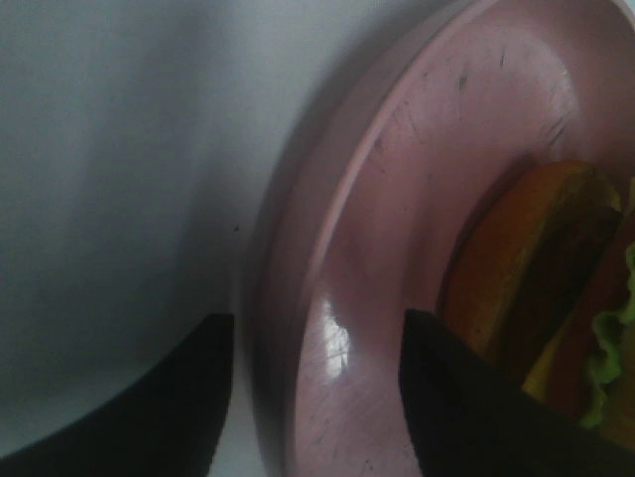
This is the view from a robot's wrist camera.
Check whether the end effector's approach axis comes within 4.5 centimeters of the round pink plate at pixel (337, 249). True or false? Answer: True
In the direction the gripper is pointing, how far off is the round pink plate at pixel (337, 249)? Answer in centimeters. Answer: Around 1.5 centimeters
